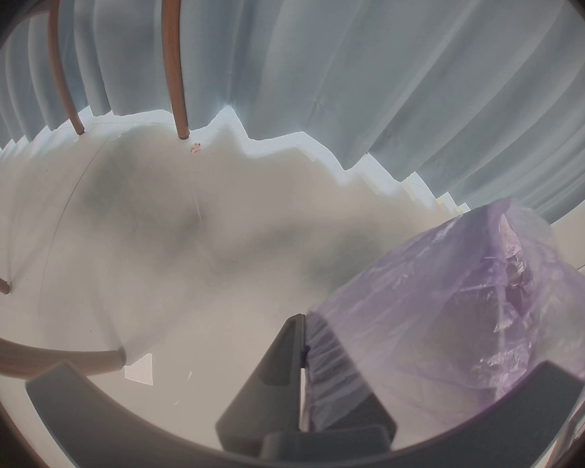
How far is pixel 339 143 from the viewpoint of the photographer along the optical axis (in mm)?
332

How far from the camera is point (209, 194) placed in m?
0.29

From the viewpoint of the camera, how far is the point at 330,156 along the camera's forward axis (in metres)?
0.43

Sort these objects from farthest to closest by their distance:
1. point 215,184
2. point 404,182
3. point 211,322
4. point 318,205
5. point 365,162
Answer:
point 404,182 > point 365,162 > point 318,205 > point 215,184 > point 211,322

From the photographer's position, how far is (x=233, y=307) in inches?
9.20

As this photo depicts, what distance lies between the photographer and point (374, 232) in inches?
15.00

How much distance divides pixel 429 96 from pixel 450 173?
26.9cm

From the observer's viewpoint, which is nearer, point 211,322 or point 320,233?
point 211,322

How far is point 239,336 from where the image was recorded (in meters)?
0.22

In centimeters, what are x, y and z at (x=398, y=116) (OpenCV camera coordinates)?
(24.4, -27.1, 31.3)

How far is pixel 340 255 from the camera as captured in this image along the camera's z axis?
1.050 feet

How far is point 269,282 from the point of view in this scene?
26.2 cm

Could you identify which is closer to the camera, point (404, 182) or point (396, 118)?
point (396, 118)

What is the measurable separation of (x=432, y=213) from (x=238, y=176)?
0.64 m

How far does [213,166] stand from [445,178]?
25.22 inches

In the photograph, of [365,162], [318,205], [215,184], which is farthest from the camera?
[365,162]

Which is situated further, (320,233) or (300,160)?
(300,160)

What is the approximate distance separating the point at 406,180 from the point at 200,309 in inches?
27.13

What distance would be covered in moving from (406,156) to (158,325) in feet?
1.91

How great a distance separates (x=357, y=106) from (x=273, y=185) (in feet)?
0.73

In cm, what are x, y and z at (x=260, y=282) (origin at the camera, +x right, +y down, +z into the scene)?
(-4.8, 7.4, 25.9)

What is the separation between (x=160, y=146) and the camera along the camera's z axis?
0.995ft

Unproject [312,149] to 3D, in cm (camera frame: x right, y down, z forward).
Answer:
(5.2, -22.1, 42.4)
